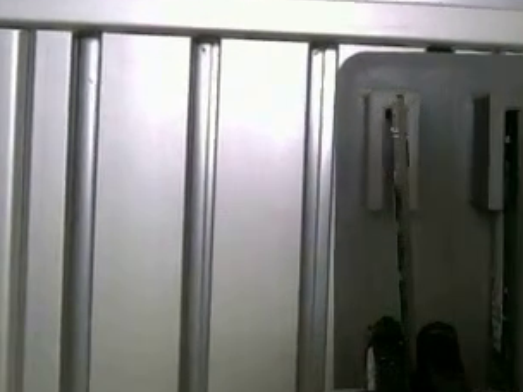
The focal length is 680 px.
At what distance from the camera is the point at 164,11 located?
0.743 ft

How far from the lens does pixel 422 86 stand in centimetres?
21.1

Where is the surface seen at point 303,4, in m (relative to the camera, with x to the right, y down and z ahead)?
(0.014, -0.064, 0.223)

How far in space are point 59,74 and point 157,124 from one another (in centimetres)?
3.6

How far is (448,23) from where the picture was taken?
8.61 inches

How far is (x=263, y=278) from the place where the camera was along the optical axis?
23.1 cm

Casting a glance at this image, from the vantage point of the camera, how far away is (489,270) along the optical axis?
21.3 centimetres

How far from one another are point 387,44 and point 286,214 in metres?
0.067

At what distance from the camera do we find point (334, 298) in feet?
0.724

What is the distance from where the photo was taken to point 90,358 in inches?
9.33

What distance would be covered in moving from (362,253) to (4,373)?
12.5 centimetres

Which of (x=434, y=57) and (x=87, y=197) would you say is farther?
(x=87, y=197)

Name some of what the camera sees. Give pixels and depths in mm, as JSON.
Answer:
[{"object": "ram", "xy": [401, 217], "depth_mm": 201}]

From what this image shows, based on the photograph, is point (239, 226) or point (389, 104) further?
point (239, 226)

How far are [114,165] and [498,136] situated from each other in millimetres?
124

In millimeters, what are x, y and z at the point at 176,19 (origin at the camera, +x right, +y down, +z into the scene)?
(-28, -59, 226)

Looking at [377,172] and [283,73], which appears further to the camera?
[283,73]

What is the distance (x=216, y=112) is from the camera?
9.07 inches
